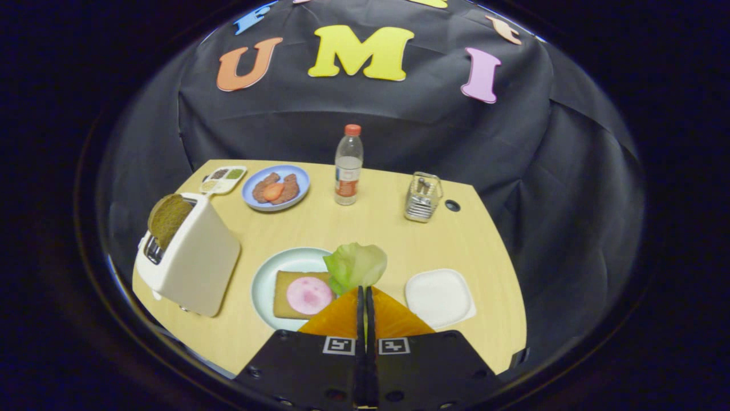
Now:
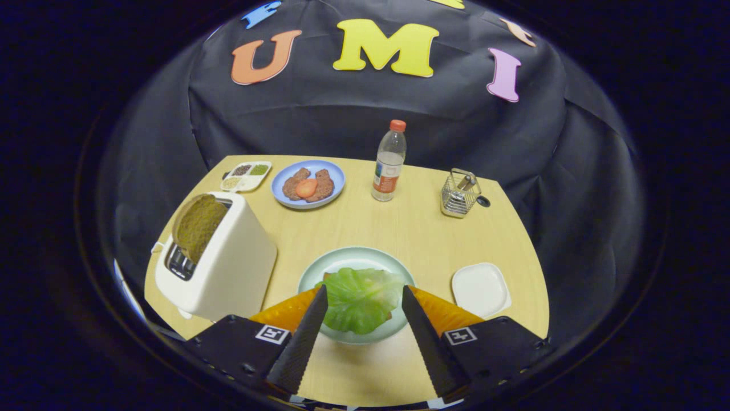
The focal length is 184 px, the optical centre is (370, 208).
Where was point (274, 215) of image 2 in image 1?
[242, 216]
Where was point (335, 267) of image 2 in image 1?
[288, 266]
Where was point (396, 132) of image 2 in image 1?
[351, 137]
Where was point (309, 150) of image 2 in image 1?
[284, 156]
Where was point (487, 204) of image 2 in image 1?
[457, 209]
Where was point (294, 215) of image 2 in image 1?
[259, 217]
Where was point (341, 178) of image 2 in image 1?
[307, 182]
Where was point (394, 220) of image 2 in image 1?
[353, 223]
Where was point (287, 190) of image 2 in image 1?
[256, 193]
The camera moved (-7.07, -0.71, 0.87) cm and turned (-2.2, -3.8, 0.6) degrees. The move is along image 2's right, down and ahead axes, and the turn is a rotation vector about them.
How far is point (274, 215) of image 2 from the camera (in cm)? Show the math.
Same point in image 1: (242, 216)
Lens distortion: too large to triangulate
Depth ≈ 40.6 cm
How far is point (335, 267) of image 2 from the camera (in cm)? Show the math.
Same point in image 1: (288, 266)
Lens distortion: too large to triangulate
Depth ≈ 31.9 cm
